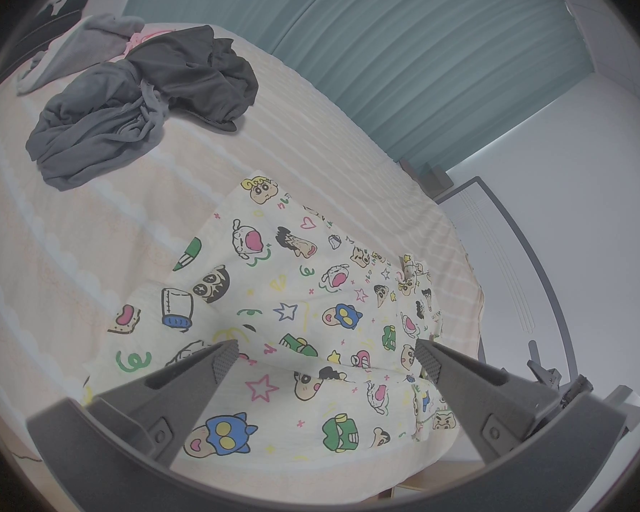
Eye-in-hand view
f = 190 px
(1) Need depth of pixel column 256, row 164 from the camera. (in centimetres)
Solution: Approx. 26.9 cm
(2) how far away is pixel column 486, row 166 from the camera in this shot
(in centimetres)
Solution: Approx. 107.4 cm
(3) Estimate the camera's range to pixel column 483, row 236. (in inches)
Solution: Approx. 37.0 in
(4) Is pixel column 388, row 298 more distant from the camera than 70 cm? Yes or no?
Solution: No
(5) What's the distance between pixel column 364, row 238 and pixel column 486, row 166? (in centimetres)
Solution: Approx. 157.7 cm
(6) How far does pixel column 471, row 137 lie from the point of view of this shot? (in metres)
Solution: Approx. 1.122 m
